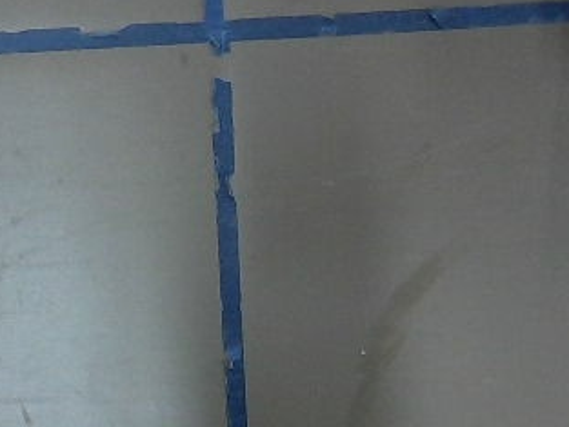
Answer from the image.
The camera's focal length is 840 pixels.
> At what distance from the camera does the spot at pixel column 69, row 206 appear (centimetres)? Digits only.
39.8
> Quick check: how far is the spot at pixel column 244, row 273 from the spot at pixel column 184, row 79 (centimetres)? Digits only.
9.7
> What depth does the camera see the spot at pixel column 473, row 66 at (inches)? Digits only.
16.4
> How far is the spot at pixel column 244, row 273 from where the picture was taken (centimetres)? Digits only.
41.1
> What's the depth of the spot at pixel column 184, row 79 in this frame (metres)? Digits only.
0.399
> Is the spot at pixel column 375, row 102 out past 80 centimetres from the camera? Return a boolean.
false
